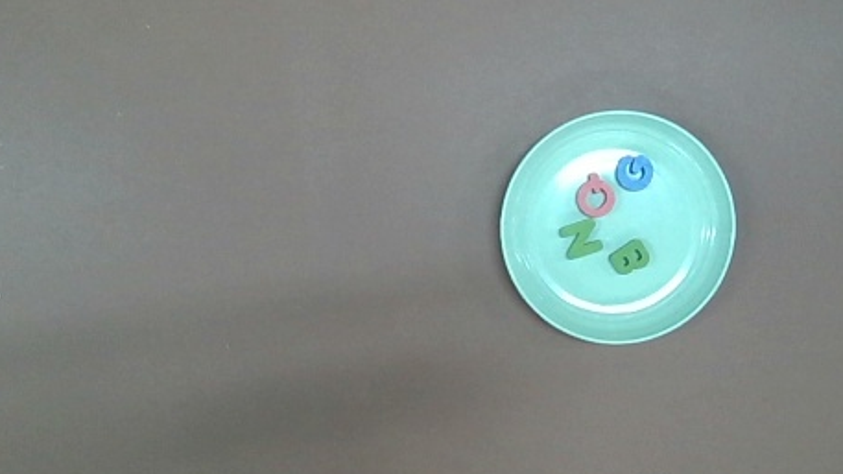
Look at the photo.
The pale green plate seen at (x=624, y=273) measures 0.20 m across.
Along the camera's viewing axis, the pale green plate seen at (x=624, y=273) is 0.62 m out.
